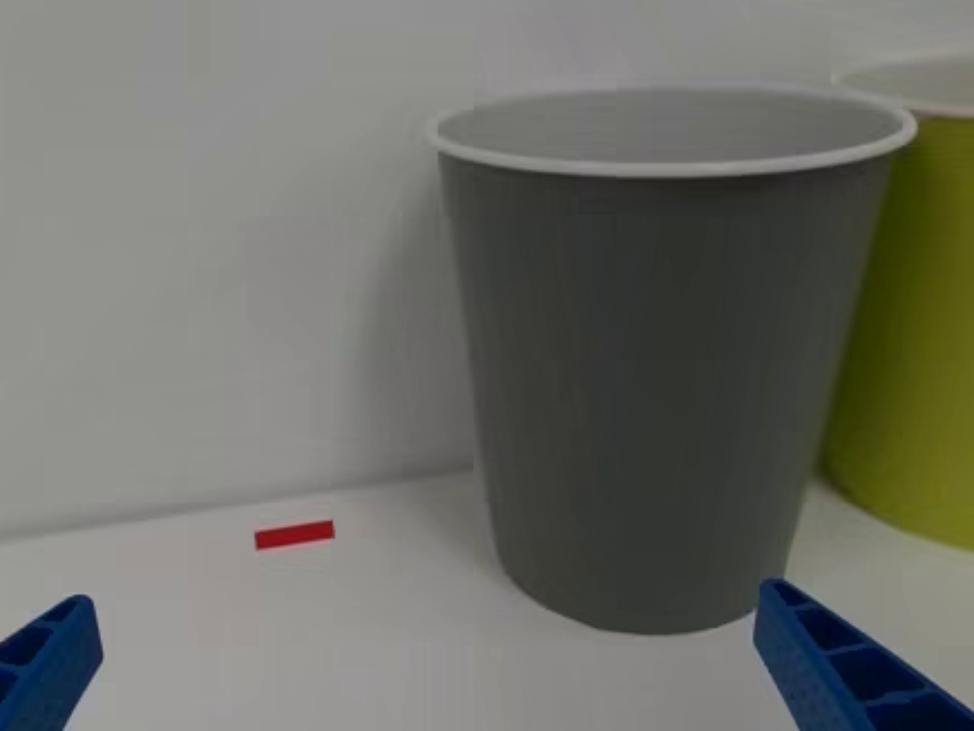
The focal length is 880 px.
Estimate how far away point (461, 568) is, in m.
0.471
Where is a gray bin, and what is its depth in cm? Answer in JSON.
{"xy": [655, 338], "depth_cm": 34.0}
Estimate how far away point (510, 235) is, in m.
0.345
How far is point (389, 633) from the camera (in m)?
0.429
